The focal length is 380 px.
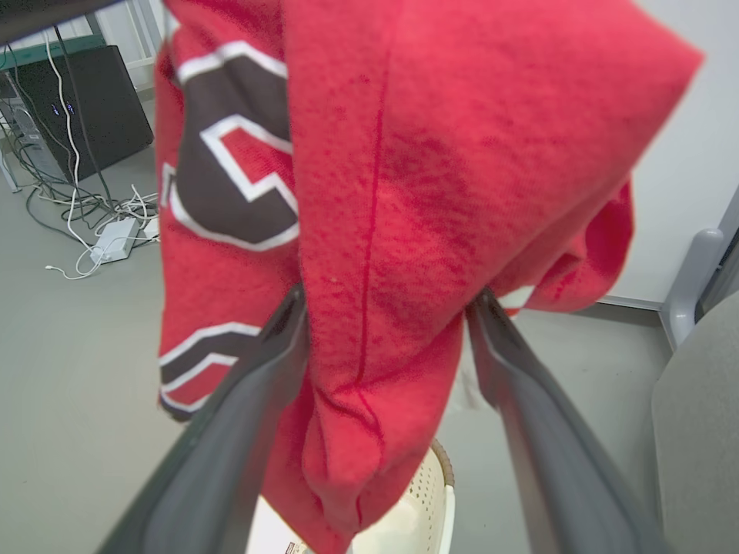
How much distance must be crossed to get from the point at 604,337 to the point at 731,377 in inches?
16.34

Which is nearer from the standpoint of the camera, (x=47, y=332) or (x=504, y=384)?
(x=504, y=384)

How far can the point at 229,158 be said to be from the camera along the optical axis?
0.087 meters

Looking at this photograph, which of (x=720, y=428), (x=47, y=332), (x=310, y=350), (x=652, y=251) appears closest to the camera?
(x=310, y=350)

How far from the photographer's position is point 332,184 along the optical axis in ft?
0.257

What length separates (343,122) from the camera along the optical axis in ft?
0.240

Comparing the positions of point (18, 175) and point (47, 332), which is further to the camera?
point (18, 175)

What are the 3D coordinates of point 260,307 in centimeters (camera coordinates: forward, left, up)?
(10.9, 3.1, -0.9)

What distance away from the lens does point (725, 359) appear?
32.4 cm

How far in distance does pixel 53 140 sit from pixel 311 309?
183.8cm

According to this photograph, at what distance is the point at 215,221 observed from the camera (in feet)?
0.311

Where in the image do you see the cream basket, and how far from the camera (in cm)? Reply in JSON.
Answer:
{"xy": [419, 500], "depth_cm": 48.3}

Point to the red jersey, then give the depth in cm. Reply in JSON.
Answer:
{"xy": [381, 153], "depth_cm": 7.4}

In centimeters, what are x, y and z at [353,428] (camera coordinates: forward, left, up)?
(10.4, 0.4, -4.2)

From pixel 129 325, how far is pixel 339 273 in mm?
963

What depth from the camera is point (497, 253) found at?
0.253 feet

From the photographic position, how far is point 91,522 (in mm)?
548

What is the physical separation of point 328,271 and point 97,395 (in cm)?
84.7

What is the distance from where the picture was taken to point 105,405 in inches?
27.90
